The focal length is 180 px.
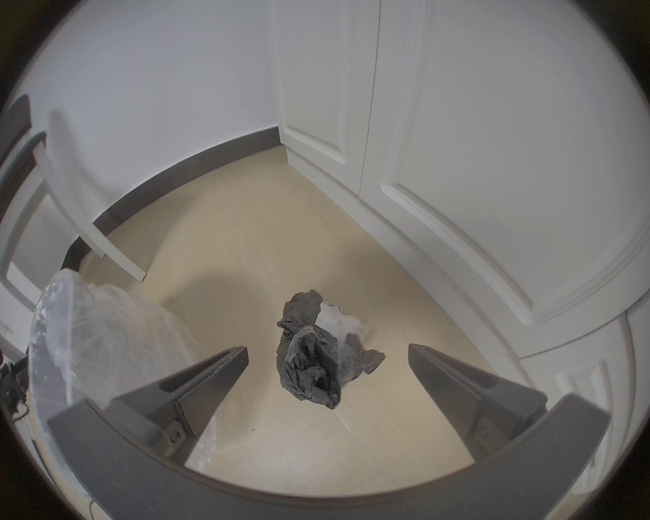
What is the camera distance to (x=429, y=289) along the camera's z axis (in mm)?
304

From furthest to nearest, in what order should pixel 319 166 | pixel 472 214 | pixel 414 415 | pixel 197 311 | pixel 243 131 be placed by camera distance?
pixel 243 131, pixel 319 166, pixel 197 311, pixel 414 415, pixel 472 214

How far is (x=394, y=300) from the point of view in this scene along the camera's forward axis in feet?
1.02

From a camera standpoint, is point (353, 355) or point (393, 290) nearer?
point (353, 355)

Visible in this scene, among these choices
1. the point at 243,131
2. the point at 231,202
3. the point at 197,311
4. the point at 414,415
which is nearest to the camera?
the point at 414,415

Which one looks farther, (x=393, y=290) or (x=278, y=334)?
(x=393, y=290)

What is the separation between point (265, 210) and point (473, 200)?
0.44 metres

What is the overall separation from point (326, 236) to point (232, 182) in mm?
419

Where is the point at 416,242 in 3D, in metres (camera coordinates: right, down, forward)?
(0.148, -0.028, 0.265)

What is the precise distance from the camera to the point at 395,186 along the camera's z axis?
250 millimetres

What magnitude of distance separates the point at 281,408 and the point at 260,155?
835 millimetres

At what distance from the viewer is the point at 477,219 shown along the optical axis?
16.3 centimetres

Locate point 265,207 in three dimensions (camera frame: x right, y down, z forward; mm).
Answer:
(-164, -144, 459)

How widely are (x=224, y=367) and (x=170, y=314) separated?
36.3cm

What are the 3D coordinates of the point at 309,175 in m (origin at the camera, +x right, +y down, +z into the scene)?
(-0.047, -0.257, 0.506)

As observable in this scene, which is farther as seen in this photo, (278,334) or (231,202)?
(231,202)

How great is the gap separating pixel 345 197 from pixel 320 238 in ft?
0.38

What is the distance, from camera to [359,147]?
26.7cm

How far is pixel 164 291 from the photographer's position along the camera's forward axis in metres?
0.31

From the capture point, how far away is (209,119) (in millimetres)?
464

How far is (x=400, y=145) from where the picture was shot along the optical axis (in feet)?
0.66

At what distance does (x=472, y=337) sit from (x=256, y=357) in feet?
1.24

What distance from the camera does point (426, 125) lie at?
6.20 inches
